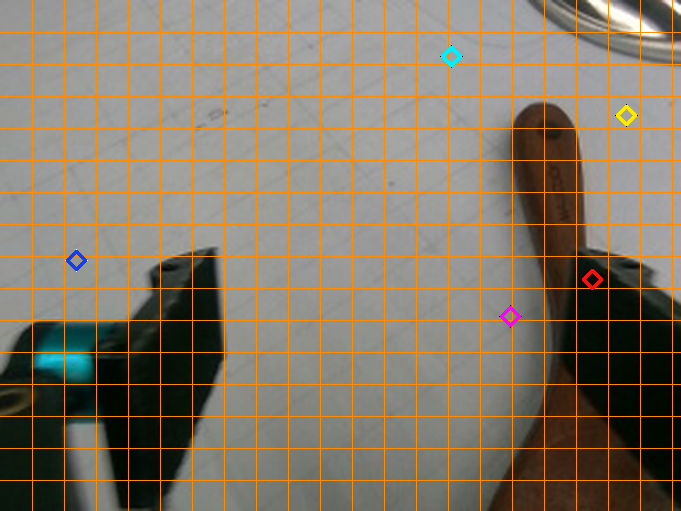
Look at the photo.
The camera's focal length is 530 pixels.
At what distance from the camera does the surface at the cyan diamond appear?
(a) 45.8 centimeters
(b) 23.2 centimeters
(b)
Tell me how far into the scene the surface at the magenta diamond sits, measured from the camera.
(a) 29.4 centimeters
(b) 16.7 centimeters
(b)
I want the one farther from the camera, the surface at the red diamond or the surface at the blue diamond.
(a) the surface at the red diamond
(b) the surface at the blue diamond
(b)
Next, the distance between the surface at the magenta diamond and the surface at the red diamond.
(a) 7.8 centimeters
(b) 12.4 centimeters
(a)
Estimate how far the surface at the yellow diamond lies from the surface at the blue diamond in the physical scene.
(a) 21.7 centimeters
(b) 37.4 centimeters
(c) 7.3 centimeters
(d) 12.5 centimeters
(a)
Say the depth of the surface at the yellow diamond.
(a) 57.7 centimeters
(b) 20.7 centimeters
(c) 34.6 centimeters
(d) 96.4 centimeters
(b)
